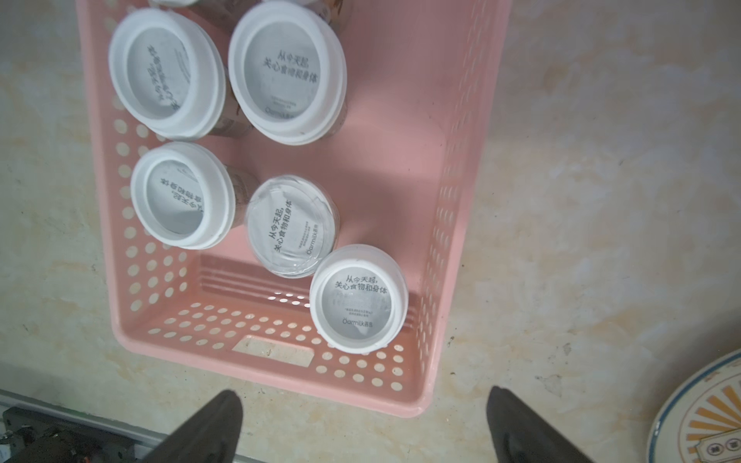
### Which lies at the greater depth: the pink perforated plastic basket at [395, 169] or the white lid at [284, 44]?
The pink perforated plastic basket.

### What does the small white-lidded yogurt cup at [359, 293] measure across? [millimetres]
Roughly 66 mm.

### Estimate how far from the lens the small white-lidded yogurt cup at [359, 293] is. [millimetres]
Roughly 176 mm.

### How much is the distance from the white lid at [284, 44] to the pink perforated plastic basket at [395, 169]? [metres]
Roughly 0.116 m.

